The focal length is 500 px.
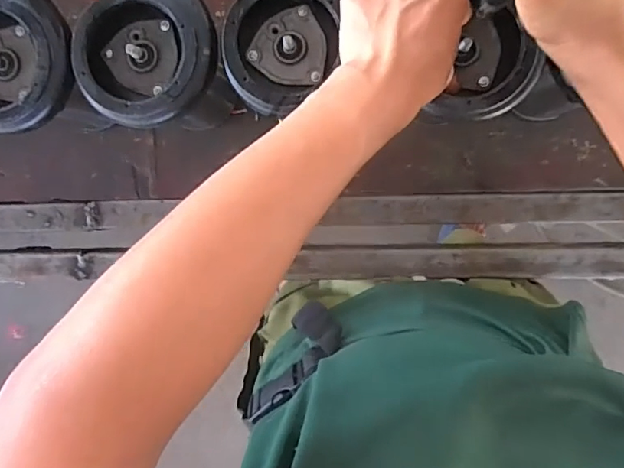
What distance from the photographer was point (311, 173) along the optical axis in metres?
0.259

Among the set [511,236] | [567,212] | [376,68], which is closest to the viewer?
[376,68]

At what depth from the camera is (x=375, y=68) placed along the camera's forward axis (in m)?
0.299

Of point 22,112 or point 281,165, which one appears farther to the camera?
point 22,112

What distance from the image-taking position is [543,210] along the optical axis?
0.577 m

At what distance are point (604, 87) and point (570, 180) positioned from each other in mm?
313

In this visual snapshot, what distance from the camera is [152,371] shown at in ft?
0.656

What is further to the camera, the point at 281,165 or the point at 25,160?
the point at 25,160

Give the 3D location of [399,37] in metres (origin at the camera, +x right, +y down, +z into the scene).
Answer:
(0.056, -0.126, 0.309)

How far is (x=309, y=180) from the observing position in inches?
10.15

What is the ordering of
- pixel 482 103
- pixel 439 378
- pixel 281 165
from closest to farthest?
pixel 281 165 < pixel 439 378 < pixel 482 103

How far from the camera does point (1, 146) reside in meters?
0.608

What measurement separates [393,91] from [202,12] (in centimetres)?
21.1

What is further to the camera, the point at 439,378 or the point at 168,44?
the point at 168,44

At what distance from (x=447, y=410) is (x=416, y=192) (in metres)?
0.331

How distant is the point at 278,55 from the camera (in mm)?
422

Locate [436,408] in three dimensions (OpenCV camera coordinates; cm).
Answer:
(7.4, 10.3, 30.6)

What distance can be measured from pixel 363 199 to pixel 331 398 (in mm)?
307

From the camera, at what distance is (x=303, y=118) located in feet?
0.906

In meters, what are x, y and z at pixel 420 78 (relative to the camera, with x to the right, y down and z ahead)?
(0.067, -0.097, 0.302)

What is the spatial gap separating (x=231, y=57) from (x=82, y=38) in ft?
0.426

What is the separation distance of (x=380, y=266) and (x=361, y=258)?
0.026 meters

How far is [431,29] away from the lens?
310 mm
